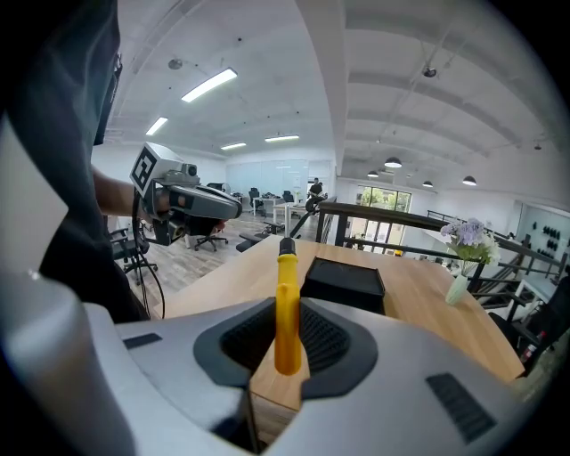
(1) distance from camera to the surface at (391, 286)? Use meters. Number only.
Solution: 0.44
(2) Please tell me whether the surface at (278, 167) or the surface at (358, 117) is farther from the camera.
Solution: surface at (278, 167)
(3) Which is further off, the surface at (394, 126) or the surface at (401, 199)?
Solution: surface at (401, 199)
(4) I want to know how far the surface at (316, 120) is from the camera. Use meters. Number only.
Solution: 3.41
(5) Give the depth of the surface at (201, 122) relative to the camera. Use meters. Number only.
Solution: 3.28
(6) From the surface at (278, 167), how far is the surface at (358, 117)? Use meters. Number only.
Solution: 3.34
